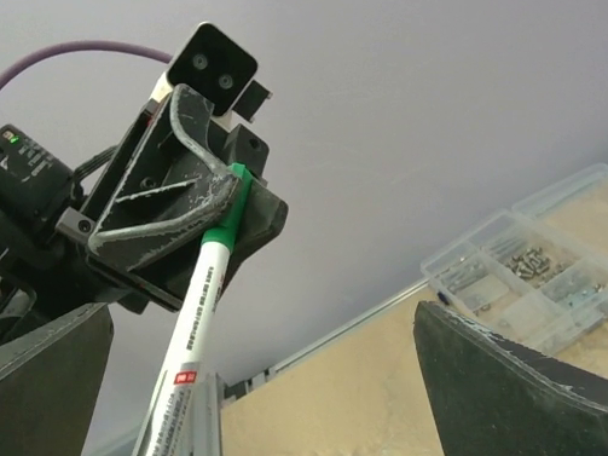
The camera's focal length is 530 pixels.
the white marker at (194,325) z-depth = 142 mm.
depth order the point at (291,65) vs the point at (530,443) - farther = The point at (291,65).
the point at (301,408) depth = 656 mm.
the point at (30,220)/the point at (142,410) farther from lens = The point at (142,410).
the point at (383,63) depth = 639 mm.
